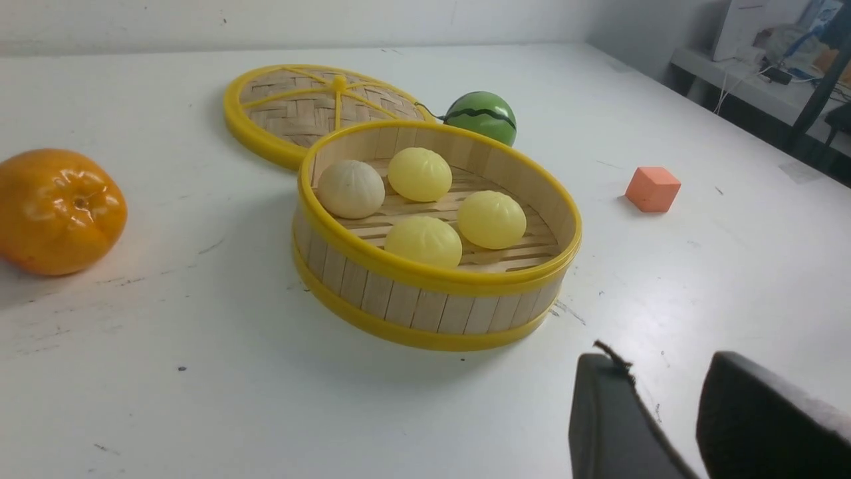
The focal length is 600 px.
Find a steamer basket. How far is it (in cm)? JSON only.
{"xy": [468, 308], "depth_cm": 38.7}
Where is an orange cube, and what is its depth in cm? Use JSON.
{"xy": [654, 185], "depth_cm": 60.5}
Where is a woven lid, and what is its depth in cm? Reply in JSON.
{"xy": [302, 100], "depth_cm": 58.0}
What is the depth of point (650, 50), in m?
1.25
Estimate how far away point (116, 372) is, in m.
0.34
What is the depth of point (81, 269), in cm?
38.3
